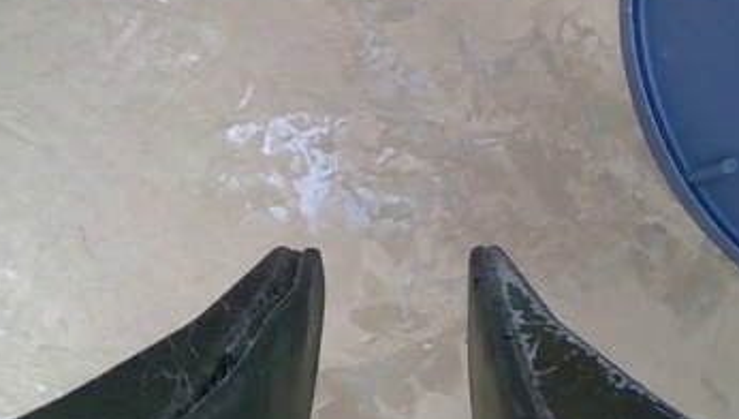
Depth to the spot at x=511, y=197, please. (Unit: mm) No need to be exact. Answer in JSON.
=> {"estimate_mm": 366}
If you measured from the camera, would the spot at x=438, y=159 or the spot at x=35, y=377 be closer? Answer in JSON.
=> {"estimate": "spot at x=35, y=377"}
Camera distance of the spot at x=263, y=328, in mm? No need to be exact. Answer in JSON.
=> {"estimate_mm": 106}
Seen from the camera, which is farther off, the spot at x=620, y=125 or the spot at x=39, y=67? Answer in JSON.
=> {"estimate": "spot at x=620, y=125"}
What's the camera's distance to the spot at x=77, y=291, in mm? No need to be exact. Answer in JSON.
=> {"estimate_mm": 318}
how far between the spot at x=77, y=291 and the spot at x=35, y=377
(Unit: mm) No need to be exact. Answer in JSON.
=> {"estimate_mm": 29}
